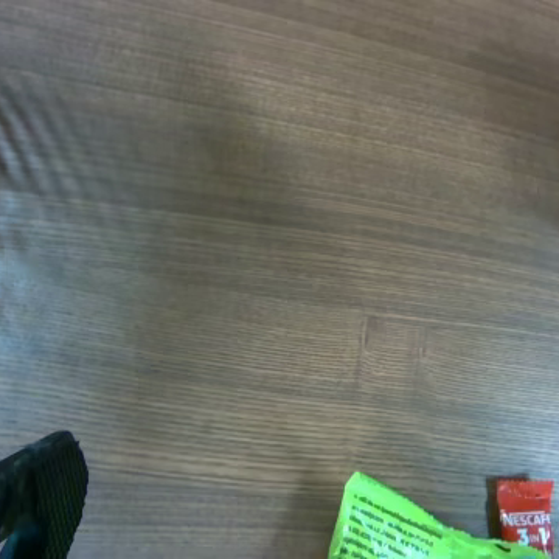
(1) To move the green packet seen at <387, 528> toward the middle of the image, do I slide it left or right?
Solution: left
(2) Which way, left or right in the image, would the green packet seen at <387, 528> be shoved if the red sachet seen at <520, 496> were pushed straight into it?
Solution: left
